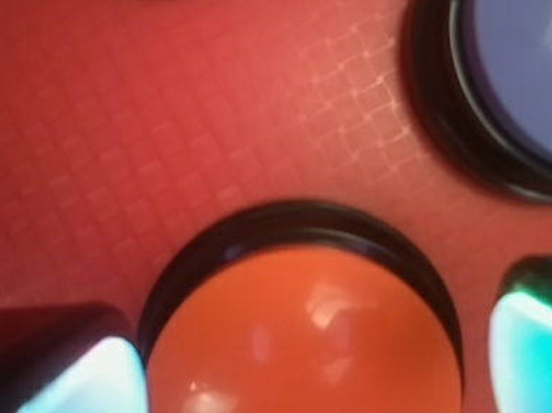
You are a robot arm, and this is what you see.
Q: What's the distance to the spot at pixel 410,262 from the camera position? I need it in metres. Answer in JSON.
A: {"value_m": 0.109}
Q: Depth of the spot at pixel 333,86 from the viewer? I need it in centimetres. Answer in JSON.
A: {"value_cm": 12.9}
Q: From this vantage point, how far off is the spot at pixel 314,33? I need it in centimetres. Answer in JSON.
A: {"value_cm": 12.8}
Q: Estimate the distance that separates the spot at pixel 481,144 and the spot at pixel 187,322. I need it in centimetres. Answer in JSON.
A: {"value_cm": 8.0}
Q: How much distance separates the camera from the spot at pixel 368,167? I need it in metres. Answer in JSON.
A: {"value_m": 0.130}
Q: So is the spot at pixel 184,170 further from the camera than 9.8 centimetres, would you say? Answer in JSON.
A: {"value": true}
